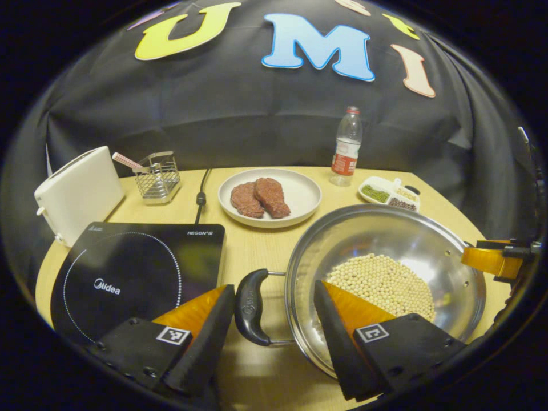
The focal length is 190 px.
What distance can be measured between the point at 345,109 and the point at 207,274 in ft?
1.97

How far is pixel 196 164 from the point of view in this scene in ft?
1.73

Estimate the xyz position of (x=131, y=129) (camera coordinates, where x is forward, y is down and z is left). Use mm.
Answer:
(396, -278, 450)

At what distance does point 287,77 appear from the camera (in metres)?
0.40

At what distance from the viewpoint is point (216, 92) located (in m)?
0.40

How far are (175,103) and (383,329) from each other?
62.6 centimetres

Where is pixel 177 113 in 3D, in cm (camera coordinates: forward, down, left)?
(41.3, -30.8, 27.9)

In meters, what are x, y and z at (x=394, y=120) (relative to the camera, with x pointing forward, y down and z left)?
(0.484, -0.351, -0.437)

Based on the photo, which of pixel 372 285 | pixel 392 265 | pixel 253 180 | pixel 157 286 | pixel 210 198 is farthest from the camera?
pixel 253 180

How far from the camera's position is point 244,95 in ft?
1.39

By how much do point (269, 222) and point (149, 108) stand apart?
520mm

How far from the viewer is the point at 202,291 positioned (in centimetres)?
14.9

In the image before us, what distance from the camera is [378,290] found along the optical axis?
0.19 m

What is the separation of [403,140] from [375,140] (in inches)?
5.52

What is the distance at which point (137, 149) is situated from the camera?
0.45m

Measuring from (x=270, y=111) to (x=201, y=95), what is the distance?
208 millimetres

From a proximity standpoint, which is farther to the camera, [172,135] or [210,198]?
[172,135]

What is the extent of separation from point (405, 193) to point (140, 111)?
0.82 meters

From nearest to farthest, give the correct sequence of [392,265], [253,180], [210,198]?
[392,265] → [210,198] → [253,180]

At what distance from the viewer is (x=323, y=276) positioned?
20.5 centimetres

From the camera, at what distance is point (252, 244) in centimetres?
28.7

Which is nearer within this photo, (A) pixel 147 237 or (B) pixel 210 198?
(A) pixel 147 237
